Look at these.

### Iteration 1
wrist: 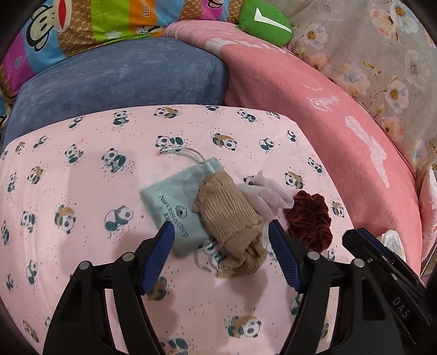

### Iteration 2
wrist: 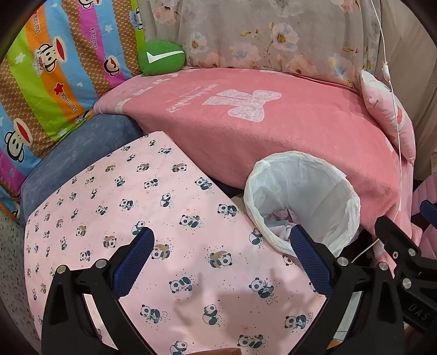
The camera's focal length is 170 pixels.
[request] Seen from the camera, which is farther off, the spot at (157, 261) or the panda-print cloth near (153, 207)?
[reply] I think the panda-print cloth near (153, 207).
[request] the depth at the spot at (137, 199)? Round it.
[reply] Roughly 0.32 meters.
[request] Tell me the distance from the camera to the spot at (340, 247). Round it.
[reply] That's 0.21 meters.
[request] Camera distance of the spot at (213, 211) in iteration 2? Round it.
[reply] The spot at (213, 211) in iteration 2 sits about 0.30 meters away.
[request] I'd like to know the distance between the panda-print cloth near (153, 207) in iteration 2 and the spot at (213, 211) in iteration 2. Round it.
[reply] About 0.12 meters.
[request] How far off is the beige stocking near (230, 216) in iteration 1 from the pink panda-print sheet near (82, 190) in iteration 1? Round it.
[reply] Straight line: 0.16 meters.
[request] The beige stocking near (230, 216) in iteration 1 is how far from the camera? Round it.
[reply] Its depth is about 0.13 meters.
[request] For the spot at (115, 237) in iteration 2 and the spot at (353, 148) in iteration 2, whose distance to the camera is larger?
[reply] The spot at (353, 148) in iteration 2 sits farther back.
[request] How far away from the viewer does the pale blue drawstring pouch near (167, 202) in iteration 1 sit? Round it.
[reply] The depth is 0.15 meters.
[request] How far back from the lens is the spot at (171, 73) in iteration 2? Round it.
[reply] Somewhere near 0.91 meters.
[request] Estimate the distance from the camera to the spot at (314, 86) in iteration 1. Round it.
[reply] Around 0.42 meters.
